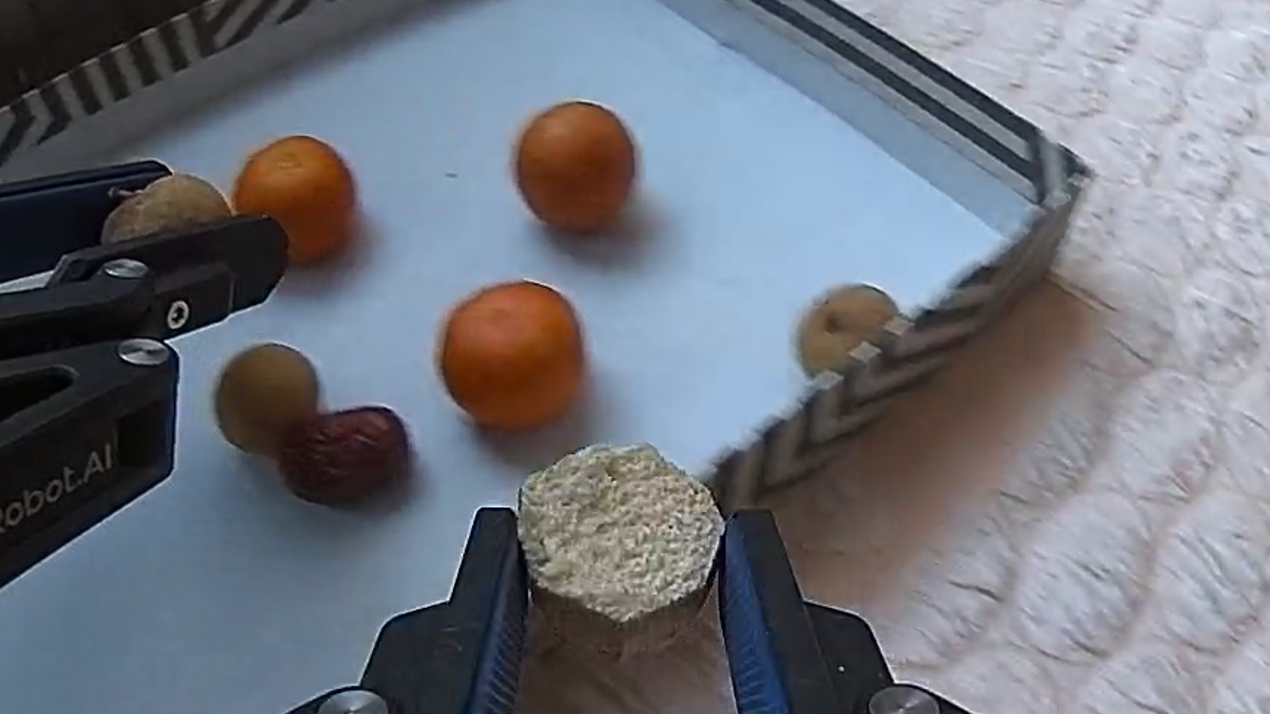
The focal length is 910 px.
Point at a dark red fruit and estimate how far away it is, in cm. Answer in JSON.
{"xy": [341, 456], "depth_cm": 17.8}
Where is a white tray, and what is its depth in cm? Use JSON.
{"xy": [807, 157], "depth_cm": 25.2}
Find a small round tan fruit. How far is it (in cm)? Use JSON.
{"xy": [267, 390], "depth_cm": 18.2}
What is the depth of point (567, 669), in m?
0.162
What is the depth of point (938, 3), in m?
0.314
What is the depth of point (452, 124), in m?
0.266
